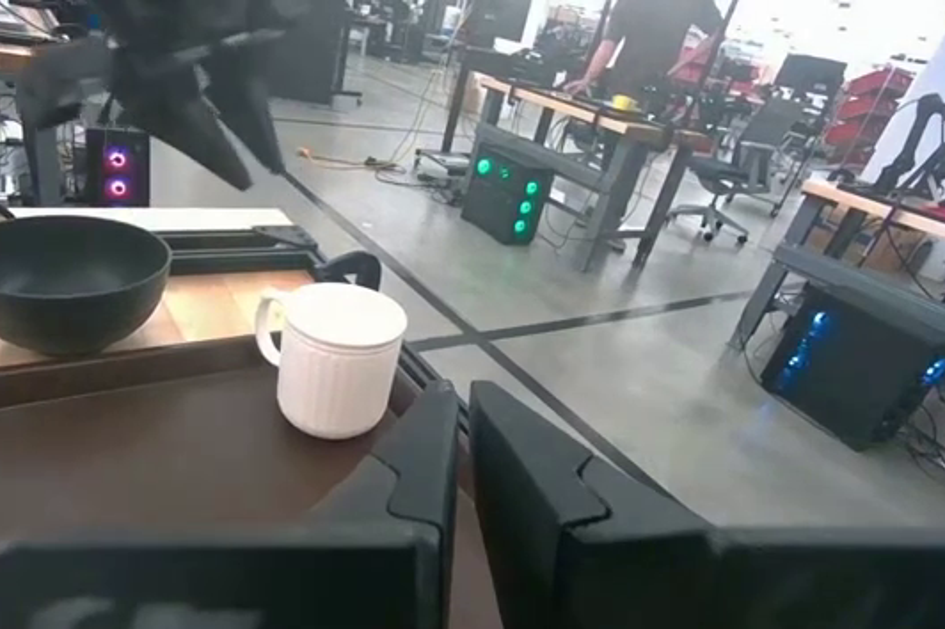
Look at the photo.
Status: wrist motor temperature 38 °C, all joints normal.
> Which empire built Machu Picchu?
The Inca Empire built Machu Picchu.
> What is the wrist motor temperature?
38 °C
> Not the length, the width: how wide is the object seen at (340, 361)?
9.0 centimetres
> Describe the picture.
A robot gripper is near a white mug on a brown tray, with a dark bowl beside it and a workshop with desks, glowing computers and a person in the background.
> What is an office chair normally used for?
Sitting at a desk
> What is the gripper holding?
Nothing
